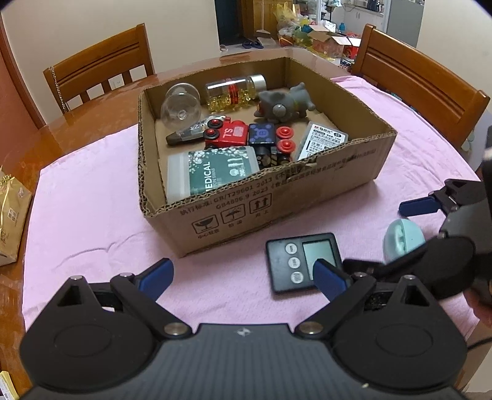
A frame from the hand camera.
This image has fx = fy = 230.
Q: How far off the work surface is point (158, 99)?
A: 4.5 cm
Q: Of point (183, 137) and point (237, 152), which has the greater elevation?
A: Point (237, 152)
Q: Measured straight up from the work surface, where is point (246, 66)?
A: 6.1 cm
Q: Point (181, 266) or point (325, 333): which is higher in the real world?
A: Point (325, 333)
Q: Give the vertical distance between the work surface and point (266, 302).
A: 0.0 cm
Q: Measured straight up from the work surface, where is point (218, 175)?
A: 5.4 cm
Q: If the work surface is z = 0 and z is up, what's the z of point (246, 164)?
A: 5.3 cm
